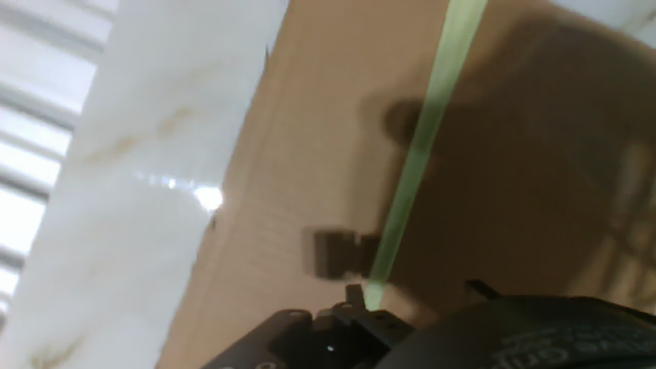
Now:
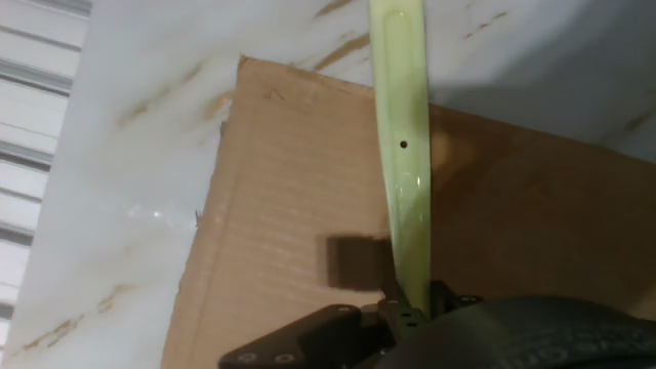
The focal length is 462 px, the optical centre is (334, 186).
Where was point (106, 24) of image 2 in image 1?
out of view
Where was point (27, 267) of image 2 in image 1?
[91, 89]
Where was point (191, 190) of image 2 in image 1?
[261, 36]
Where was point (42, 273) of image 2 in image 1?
[106, 97]
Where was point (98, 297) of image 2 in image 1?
[159, 128]
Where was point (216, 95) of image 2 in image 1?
out of view
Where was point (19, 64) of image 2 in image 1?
out of view
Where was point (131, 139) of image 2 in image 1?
out of view
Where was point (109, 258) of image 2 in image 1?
[173, 92]
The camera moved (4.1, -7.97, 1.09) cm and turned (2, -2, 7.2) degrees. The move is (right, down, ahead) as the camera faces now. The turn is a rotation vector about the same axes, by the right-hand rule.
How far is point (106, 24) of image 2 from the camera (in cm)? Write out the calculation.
Match in image 1: out of view, so can't triangulate
Depth ≈ 28.3 cm
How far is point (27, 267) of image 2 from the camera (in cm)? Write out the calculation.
Match in image 1: (91, 89)
Lens distortion: small
Corrected for the turn = (91, 89) rotated by (-2, 2, -7.2) degrees = (104, 137)
Parallax in y = 137 - 267 = -130 px
Pixels from centre = 137 - 186 = -49 px
Depth = (focal length · move down - pixels from centre · move ahead) / parallax = (462 · (-7.97) - (-49) · 1.09) / (-130) = (-3682.14 - (-53.41)) / (-130) = -3628.73 / (-130) = 27.9 cm
